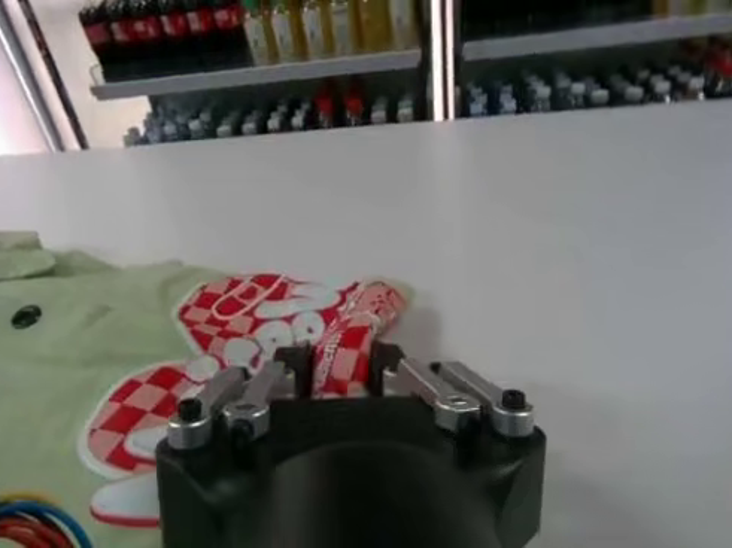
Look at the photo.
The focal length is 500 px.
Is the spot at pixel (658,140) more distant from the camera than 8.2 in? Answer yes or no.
yes
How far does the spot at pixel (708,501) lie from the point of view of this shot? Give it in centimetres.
That's 16.6 cm.
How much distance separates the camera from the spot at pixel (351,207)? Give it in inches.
Its depth is about 14.6 in.
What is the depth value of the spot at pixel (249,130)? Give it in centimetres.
I'd estimate 135.9 cm.
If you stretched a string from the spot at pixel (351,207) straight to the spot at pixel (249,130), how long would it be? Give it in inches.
Close to 43.0 in.
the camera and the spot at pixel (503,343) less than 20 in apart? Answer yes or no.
yes
